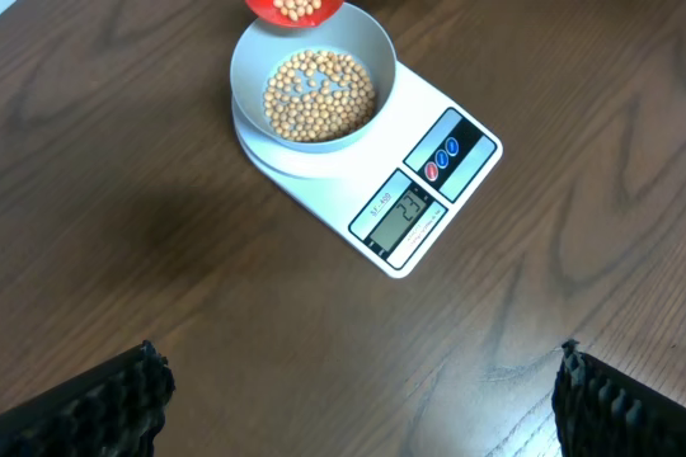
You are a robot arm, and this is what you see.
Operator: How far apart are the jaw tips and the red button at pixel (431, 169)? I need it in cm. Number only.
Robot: 27.3
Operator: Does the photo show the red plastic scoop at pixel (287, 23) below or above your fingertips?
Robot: above
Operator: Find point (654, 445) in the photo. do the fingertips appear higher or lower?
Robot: higher
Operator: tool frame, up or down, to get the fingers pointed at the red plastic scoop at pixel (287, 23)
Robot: up
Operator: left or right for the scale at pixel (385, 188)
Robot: right
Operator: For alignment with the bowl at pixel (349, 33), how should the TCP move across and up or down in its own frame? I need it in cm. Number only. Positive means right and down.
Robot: -1.2, -6.7
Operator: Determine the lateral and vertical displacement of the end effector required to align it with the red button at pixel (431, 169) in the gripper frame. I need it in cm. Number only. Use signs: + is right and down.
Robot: 5.6, 3.7
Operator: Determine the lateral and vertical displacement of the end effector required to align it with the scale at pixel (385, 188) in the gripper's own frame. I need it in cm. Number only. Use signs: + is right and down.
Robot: 1.7, 4.9
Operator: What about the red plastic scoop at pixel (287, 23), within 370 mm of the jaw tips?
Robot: yes
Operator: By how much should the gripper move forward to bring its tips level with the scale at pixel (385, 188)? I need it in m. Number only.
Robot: 0.251
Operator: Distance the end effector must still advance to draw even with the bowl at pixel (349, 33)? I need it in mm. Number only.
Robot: 292
